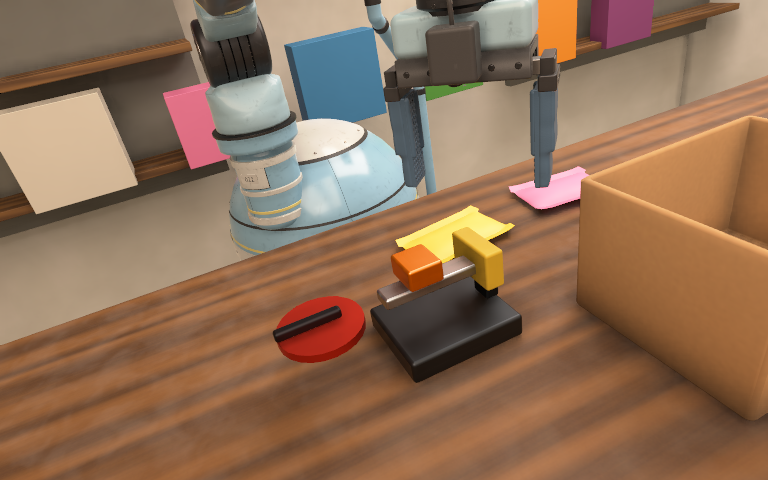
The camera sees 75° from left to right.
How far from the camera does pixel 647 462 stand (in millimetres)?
356

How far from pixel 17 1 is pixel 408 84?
165.3 centimetres

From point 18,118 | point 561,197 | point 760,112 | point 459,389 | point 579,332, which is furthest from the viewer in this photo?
point 18,118

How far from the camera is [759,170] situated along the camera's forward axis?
0.510m

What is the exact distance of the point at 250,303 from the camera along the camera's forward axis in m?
0.608

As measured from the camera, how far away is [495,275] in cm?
46.6

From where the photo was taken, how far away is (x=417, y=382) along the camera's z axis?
17.80 inches

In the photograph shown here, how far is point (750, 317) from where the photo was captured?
13.30 inches

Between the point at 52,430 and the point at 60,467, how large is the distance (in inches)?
2.17

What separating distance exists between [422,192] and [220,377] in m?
2.038

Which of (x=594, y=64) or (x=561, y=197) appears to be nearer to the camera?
(x=561, y=197)

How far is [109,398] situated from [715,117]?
1004 mm

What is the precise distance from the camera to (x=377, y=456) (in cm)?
39.5

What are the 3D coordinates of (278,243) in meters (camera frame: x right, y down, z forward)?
(-0.253, 0.008, 1.198)

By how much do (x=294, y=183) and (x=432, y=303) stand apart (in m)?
0.706

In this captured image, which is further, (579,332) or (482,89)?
(482,89)

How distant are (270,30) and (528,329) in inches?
69.01

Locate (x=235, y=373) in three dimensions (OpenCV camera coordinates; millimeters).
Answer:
(-150, 135, 505)

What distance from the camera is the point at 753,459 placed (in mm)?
345

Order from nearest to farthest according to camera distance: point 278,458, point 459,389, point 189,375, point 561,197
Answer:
point 278,458, point 459,389, point 189,375, point 561,197

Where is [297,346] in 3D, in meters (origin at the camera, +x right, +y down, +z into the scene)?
(-0.073, 0.089, 0.420)

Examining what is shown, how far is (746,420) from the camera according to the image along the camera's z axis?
371mm

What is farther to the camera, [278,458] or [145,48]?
[145,48]
